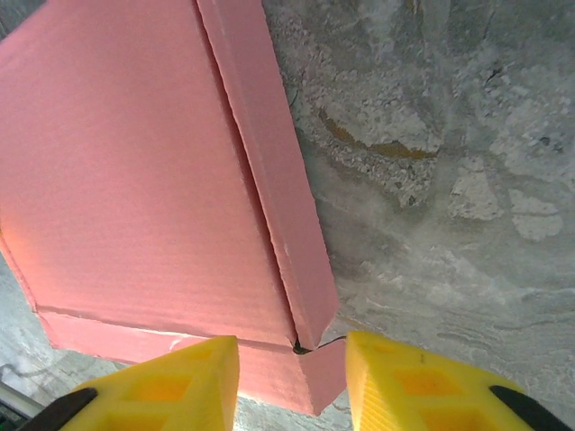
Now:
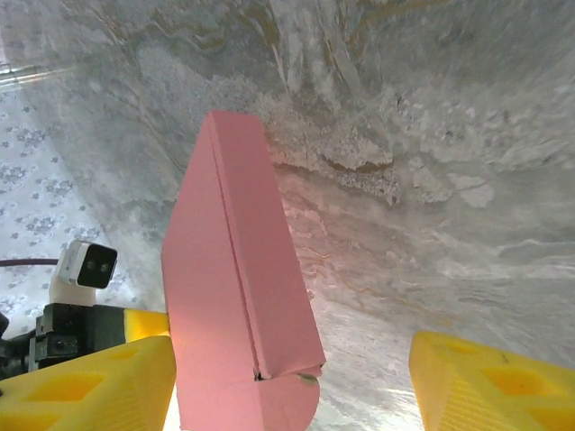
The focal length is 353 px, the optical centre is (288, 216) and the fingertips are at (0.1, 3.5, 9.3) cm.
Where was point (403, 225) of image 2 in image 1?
[407, 236]
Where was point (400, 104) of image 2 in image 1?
[494, 78]
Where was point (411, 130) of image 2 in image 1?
[490, 119]
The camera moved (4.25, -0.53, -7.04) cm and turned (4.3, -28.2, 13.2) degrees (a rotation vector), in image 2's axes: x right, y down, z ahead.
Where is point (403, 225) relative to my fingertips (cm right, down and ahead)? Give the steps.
In image 1: (407, 236)
Lens distortion: small
Corrected for the turn = (407, 236) rotated by (-4.3, 28.2, -13.2) degrees = (670, 212)
Disparity in x = 670 - 403 = 267 px
Pixels from centre = 670 - 288 = 382 px
Depth = (focal length · move right - pixels from centre · move ahead) / disparity = (353 · 4.25 - 382 · (-7.04)) / 267 = (1500.25 - (-2689.28)) / 267 = 4189.53 / 267 = 15.7 cm
Right of the camera = (x - centre x) · depth / focal length = (403 - 288) · 15.7 / 353 = 5.1 cm
Down from the camera = (y - centre y) · depth / focal length = (225 - 216) · 15.7 / 353 = 0.4 cm
Offset = (right, down, depth) - fingertips = (5.1, 0.4, 15.7) - (0.1, 3.5, 9.3) = (5.0, -3.1, 6.4) cm
Is that point where the fingertips would close? no
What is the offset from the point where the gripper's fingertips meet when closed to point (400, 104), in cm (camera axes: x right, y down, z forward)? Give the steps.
In image 1: (494, 78)
Lens distortion: small
Corrected for the turn = (494, 78) rotated by (-4.3, 28.2, -13.2) degrees = (768, -52)
Disparity in x = 768 - 400 = 368 px
Pixels from centre = 768 - 288 = 480 px
Depth = (focal length · move right - pixels from centre · move ahead) / disparity = (353 · 4.25 - 480 · (-7.04)) / 368 = (1500.25 - (-3379.2)) / 368 = 4879.45 / 368 = 13.3 cm
Right of the camera = (x - centre x) · depth / focal length = (400 - 288) · 13.3 / 353 = 4.2 cm
Down from the camera = (y - centre y) · depth / focal length = (104 - 216) · 13.3 / 353 = -4.2 cm
Offset = (right, down, depth) - fingertips = (4.2, -4.2, 13.3) - (0.1, 3.5, 9.3) = (4.1, -7.7, 4.0) cm
Is that point where the fingertips would close? no
